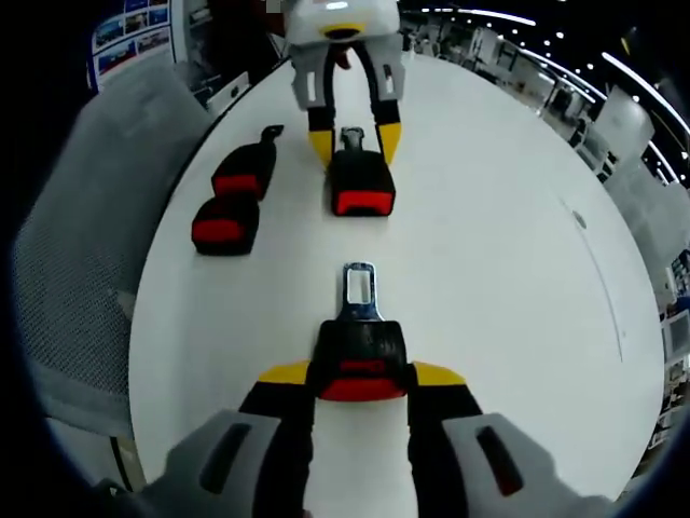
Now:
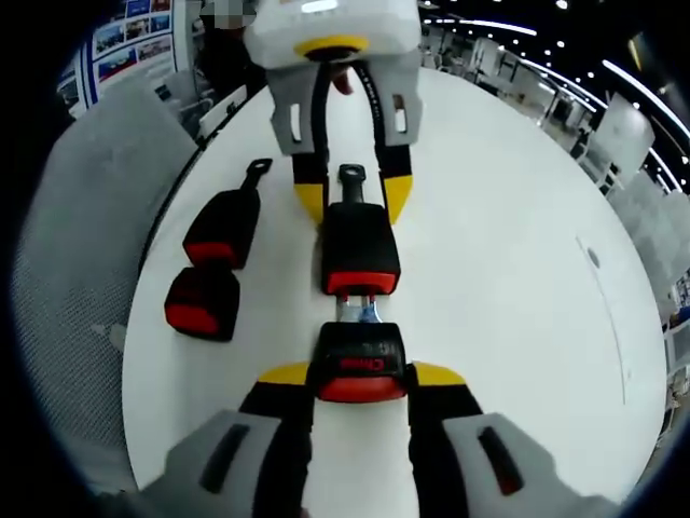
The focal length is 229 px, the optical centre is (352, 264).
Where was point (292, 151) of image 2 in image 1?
[308, 106]
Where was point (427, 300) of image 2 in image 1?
[420, 225]
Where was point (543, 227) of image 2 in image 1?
[529, 188]
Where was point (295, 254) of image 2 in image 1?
[308, 189]
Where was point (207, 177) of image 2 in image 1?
[225, 140]
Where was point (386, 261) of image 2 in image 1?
[384, 186]
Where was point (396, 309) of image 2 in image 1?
[393, 229]
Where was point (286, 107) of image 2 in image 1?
[304, 74]
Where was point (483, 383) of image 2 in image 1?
[476, 298]
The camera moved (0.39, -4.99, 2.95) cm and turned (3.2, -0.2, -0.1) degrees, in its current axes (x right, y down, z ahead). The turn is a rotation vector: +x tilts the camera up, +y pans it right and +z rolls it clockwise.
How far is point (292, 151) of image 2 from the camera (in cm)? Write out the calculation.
Same point in image 1: (308, 106)
Lens distortion: too large to triangulate
Depth by eye ≈ 13.0 cm
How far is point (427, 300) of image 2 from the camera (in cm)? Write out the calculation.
Same point in image 1: (420, 225)
Lens distortion: small
With the camera's turn undone = (420, 225) rotated by (-3.2, 0.2, 0.1) degrees = (420, 238)
Parallax in y = 238 - 300 = -62 px
Pixels from centre = 238 - 264 = -26 px
Depth = (focal length × move down - pixels from centre × move ahead) / parallax = (229 × (-4.99) - (-26) × 2.95) / (-62) = (-1142.71 - (-76.7)) / (-62) = -1066.01 / (-62) = 17.2 cm
